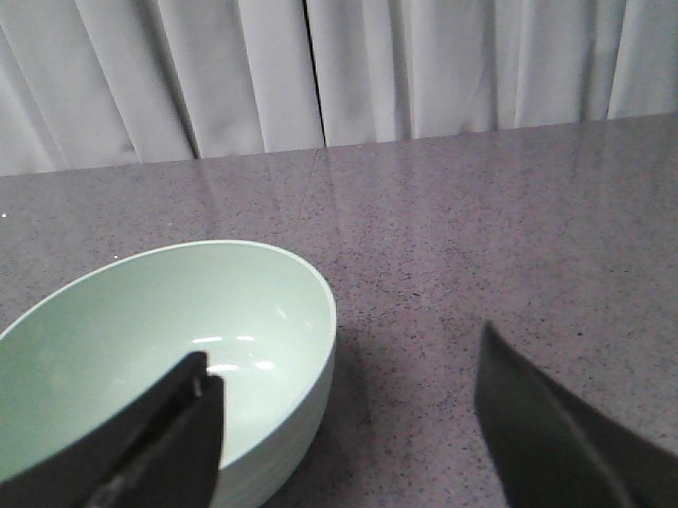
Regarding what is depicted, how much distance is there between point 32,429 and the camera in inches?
11.46

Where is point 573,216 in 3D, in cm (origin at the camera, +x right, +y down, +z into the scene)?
(23.4, -2.5, 51.7)

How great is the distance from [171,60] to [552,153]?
521 mm

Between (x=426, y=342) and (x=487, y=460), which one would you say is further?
(x=426, y=342)

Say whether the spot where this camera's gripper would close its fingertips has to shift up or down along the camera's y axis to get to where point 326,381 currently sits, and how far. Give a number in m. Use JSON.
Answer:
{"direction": "down", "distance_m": 0.039}

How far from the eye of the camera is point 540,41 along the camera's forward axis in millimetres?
663

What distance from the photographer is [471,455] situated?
310 mm

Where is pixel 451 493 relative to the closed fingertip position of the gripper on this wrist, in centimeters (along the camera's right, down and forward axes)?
(6.1, 10.8, 17.5)

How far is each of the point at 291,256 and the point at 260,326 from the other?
0.218 ft

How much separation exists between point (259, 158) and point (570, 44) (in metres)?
0.437

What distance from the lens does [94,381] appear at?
0.330 metres

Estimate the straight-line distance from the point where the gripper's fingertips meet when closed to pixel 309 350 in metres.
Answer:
0.211

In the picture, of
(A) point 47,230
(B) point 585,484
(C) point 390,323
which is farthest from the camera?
(A) point 47,230

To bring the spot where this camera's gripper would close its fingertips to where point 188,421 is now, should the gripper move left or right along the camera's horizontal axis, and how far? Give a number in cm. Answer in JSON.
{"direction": "left", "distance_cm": 3.0}

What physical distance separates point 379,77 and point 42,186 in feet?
1.679

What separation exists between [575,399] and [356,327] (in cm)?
33.5

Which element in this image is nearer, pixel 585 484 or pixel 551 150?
pixel 585 484

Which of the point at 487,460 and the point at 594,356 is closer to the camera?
the point at 487,460

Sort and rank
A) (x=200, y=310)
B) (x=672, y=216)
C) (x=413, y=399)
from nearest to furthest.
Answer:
(x=413, y=399)
(x=200, y=310)
(x=672, y=216)

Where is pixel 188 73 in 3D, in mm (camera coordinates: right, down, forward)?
(-202, -231, 719)

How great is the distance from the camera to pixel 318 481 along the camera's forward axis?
0.309m

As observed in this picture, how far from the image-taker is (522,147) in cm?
67.1

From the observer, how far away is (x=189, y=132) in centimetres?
78.5

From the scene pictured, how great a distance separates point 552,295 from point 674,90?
441mm

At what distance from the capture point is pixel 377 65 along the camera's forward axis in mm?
696

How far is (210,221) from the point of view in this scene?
2.001 feet

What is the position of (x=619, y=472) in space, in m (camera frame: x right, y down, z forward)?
(0.036, 0.029, 0.066)
